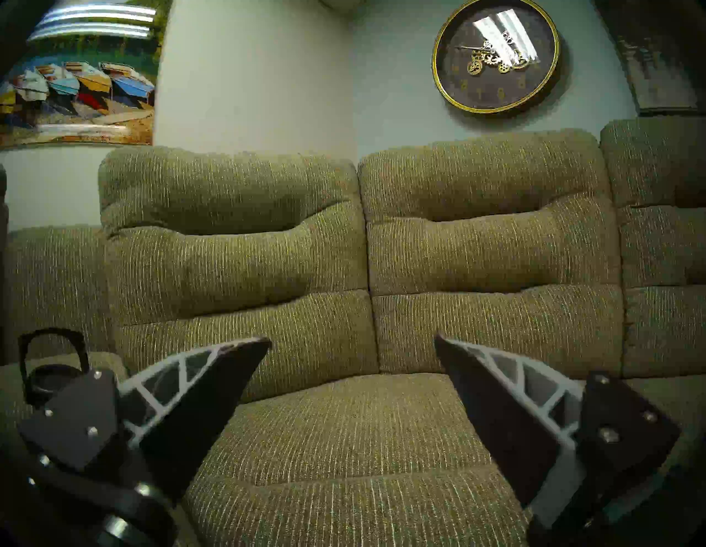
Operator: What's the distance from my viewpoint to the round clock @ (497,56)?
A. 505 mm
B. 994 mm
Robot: B
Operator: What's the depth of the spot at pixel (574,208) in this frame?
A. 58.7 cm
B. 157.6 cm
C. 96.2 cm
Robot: A
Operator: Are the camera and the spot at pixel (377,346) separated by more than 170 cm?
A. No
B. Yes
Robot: A
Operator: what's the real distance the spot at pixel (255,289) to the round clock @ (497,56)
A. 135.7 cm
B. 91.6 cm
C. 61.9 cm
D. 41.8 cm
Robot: A
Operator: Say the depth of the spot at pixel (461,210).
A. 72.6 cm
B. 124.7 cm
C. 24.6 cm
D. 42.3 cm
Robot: A
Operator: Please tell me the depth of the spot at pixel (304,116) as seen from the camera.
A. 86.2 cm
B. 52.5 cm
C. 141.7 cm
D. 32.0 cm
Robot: C
